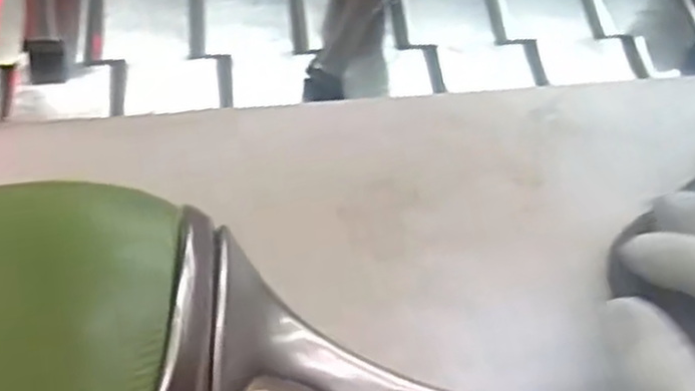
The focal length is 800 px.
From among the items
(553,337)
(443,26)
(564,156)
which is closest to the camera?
(553,337)

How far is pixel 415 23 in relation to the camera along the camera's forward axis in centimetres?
51.1

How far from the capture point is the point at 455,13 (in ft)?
1.699

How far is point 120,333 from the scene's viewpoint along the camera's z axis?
0.526ft

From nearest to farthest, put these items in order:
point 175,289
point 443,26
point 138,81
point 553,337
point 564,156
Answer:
point 175,289
point 553,337
point 564,156
point 138,81
point 443,26

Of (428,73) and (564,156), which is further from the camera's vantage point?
(428,73)

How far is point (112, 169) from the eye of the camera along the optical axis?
37.3cm

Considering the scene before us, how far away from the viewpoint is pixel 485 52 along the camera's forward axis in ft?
1.658

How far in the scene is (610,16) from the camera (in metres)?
0.529

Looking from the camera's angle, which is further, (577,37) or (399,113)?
(577,37)

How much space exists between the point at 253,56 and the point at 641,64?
24.3 cm

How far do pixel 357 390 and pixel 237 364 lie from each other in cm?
3.1

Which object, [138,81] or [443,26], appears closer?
[138,81]

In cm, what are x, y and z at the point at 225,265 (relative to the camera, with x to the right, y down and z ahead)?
(-2.7, 1.5, 17.7)

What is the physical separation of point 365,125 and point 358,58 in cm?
12.6

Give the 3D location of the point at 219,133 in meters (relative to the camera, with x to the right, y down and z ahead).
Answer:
(-0.063, -0.030, 0.387)

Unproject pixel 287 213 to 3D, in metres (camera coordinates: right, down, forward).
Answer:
(-0.028, 0.008, 0.368)

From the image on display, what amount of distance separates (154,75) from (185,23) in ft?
0.139

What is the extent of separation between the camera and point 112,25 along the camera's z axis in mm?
481

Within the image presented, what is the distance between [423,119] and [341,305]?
0.352 feet

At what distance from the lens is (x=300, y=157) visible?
15.05 inches

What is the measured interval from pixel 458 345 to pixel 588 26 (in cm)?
26.4

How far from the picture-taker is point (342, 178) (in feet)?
1.244
